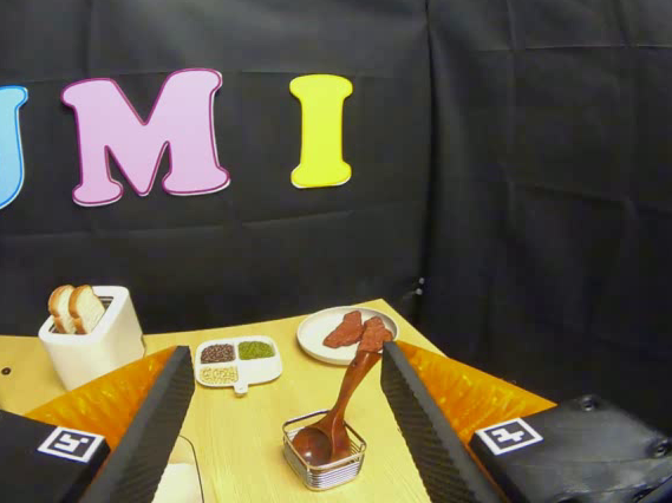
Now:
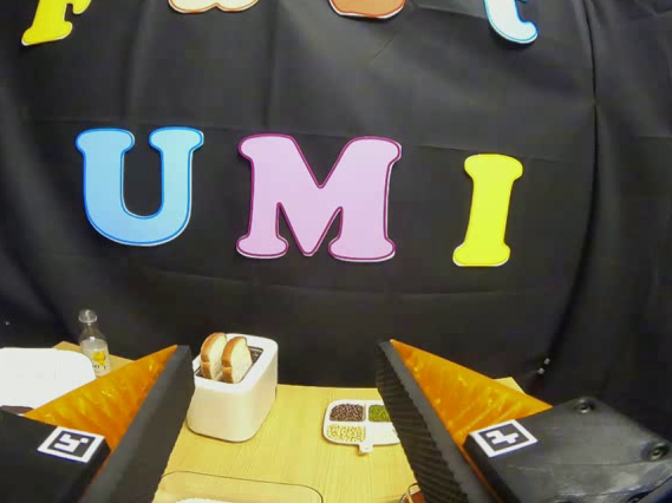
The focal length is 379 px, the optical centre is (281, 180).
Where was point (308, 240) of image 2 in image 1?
[141, 179]
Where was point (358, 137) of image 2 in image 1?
[177, 70]
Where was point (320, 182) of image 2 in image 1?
[144, 119]
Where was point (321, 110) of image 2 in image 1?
[140, 49]
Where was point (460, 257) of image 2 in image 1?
[298, 179]
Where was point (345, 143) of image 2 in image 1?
[165, 78]
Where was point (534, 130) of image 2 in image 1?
[362, 50]
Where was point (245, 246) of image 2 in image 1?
[80, 195]
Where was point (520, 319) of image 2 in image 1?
[378, 238]
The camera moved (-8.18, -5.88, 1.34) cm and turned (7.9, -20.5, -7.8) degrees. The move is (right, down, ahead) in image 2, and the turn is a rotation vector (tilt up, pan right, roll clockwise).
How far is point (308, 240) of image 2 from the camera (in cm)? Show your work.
Same point in image 1: (141, 179)
Lens distortion: too large to triangulate
Estimated depth ≈ 84.4 cm
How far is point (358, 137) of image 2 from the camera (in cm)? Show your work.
Same point in image 1: (177, 70)
Lens distortion: too large to triangulate
Estimated depth ≈ 83.4 cm
